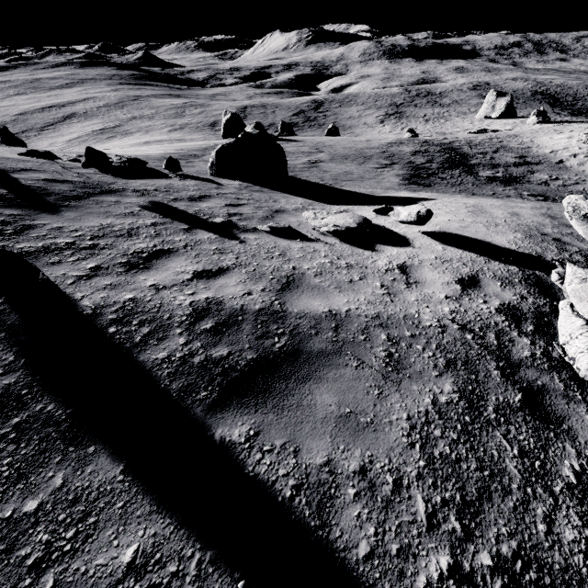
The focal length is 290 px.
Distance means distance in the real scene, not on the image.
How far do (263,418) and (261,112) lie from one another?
7836 cm

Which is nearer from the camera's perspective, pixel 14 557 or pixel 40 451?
pixel 14 557

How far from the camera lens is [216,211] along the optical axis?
7109mm

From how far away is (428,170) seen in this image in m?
18.0

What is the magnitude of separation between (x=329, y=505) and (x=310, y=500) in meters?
0.14

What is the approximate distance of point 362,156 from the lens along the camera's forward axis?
19906 mm

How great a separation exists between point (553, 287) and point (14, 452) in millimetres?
6917

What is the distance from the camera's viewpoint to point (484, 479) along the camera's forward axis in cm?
239

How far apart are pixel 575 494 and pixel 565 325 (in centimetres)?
174

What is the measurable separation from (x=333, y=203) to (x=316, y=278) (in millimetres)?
6052

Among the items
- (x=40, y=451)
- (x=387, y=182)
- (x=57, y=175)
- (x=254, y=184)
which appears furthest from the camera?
(x=387, y=182)

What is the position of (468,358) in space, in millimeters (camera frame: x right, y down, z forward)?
(2038, 758, 3441)

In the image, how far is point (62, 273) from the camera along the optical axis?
374cm

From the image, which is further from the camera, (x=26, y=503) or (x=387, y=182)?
(x=387, y=182)

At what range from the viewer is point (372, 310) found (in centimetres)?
395

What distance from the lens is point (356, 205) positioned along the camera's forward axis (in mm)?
9453

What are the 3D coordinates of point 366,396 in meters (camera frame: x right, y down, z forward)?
(0.71, 1.01, 2.89)

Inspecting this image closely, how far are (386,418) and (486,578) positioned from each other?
1139 mm

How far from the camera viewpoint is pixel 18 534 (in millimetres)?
1796

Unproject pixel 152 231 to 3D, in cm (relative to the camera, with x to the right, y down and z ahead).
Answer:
(-260, -114, 541)

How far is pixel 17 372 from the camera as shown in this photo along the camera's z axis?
8.42 feet

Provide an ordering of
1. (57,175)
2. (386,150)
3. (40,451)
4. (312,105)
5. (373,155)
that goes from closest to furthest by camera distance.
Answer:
(40,451), (57,175), (373,155), (386,150), (312,105)

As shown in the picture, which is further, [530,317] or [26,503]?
[530,317]
